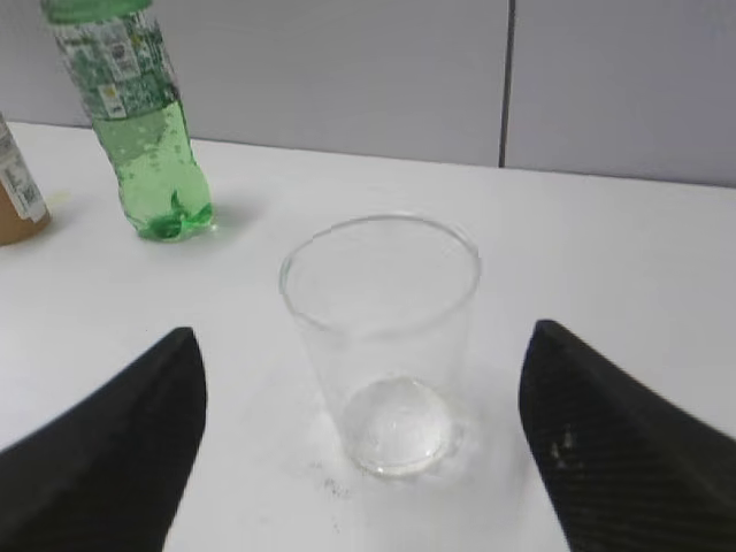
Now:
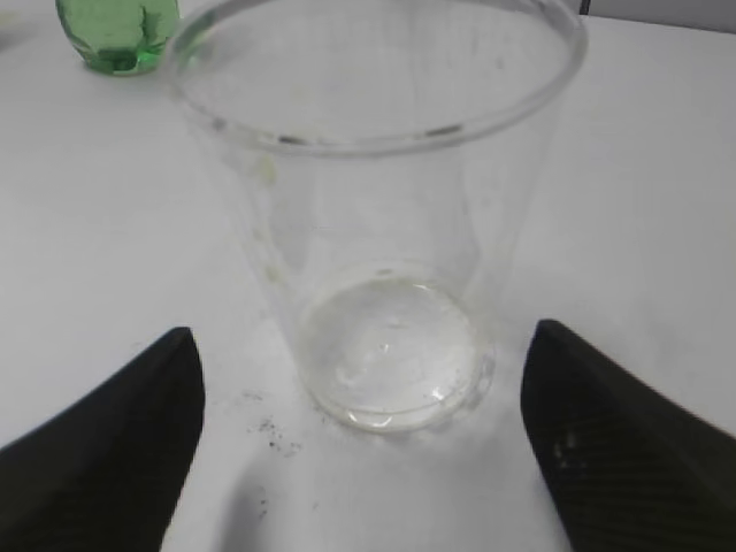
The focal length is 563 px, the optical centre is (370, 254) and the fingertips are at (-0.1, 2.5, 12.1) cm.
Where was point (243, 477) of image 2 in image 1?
[320, 515]
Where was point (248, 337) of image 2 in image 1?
[307, 427]
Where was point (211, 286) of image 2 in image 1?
[276, 395]
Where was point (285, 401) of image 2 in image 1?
[338, 465]
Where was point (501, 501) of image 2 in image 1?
[478, 511]
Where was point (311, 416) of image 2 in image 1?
[355, 473]
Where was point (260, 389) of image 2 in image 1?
[320, 460]
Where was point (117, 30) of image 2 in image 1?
[166, 210]
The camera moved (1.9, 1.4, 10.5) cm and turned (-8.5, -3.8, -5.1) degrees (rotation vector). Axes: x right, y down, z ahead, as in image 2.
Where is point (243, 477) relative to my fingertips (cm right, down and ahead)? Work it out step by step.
Match in image 1: (320, 515)
Lens distortion: small
Without the rotation = (320, 515) rotated by (8.5, 3.8, 5.1) degrees = (341, 415)
Shift in x = 341 − 243 = 98 px
Pixels from centre = 341 − 370 = -29 px
Depth = (focal length × move right − pixels from centre × move ahead) / shift = (563 × 1.9 − (-29) × 10.5) / 98 = (1069.7 − (-304.5)) / 98 = 1374.2 / 98 = 14.0 cm
Right of the camera = (x − centre x) × depth / focal length = (243 − 370) × 14.0 / 563 = -3.2 cm
Down from the camera = (y − centre y) × depth / focal length = (477 − 254) × 14.0 / 563 = 5.5 cm
From the fingertips = (right, down, depth) − fingertips = (-3.2, 5.5, 14.0) − (-0.1, 2.5, 12.1) = (-3.1, 3.0, 1.9) cm
Between the fingers? no
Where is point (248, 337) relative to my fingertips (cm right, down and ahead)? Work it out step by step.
Match in image 1: (307, 427)
Lens distortion: small
Without the rotation = (307, 427) rotated by (8.5, 3.8, 5.1) degrees = (335, 334)
Shift in x = 335 − 248 = 87 px
Pixels from centre = 335 − 370 = -35 px
Depth = (focal length × move right − pixels from centre × move ahead) / shift = (563 × 1.9 − (-35) × 10.5) / 87 = (1069.7 − (-367.5)) / 87 = 1437.2 / 87 = 16.5 cm
Right of the camera = (x − centre x) × depth / focal length = (248 − 370) × 16.5 / 563 = -3.6 cm
Down from the camera = (y − centre y) × depth / focal length = (337 − 254) × 16.5 / 563 = 2.4 cm
From the fingertips = (right, down, depth) − fingertips = (-3.6, 2.4, 16.5) − (-0.1, 2.5, 12.1) = (-3.5, -0.1, 4.4) cm
Between the fingers? no
